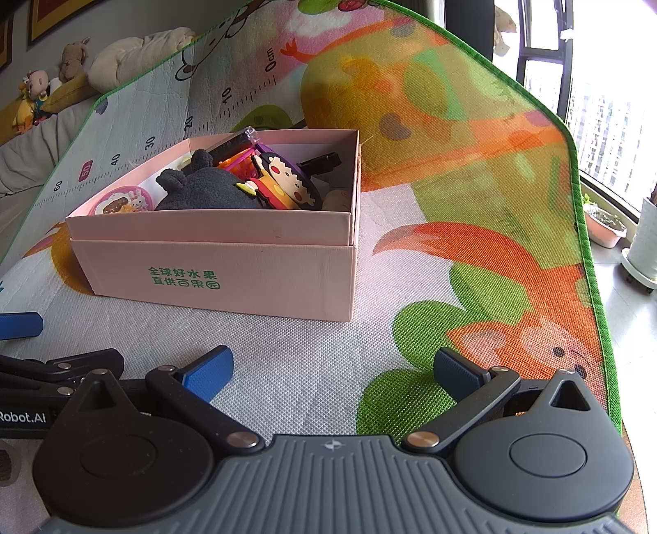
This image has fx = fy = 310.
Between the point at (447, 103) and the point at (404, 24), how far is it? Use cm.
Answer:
13.4 cm.
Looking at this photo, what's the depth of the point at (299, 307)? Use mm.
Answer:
169 mm.
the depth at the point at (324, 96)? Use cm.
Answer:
34.8 cm.
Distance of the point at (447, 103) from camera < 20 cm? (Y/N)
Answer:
N.
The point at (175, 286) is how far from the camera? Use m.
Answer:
0.168 m.
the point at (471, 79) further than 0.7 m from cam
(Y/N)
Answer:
N.
